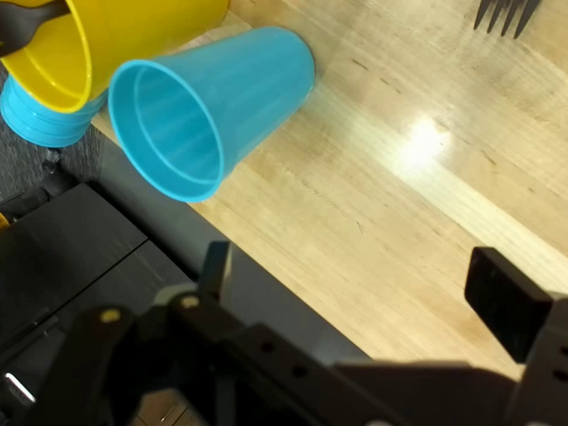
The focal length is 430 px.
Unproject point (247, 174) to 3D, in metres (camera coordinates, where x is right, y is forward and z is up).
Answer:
(-0.031, 0.369, 0.033)

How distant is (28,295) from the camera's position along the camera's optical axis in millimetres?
1868

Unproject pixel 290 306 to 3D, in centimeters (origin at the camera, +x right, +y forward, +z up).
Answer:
(3.0, 198.2, -42.8)

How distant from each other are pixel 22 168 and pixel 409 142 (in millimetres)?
3171

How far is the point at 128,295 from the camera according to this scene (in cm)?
209.4

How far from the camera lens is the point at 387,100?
269 mm

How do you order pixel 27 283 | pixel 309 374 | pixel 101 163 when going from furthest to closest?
pixel 101 163
pixel 27 283
pixel 309 374

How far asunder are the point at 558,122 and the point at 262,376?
0.722ft

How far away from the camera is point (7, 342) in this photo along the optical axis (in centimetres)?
172.4

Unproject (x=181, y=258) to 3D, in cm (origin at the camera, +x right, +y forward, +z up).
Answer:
(-57.2, 241.6, -25.7)

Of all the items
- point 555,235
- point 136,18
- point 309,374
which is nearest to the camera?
point 309,374

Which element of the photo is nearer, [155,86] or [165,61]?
[165,61]

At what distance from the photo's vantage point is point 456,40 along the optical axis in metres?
0.23

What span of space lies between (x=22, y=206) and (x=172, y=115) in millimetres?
2551

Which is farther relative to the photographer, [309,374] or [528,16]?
[528,16]

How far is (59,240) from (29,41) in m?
2.10

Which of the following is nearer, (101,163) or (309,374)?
(309,374)

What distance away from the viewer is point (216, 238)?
86.19 inches

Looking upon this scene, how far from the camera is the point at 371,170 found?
302 millimetres

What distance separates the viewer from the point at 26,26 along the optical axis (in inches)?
9.21

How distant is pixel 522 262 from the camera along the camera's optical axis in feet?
0.92

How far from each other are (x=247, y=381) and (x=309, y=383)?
0.01 m

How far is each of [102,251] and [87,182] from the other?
1.983ft
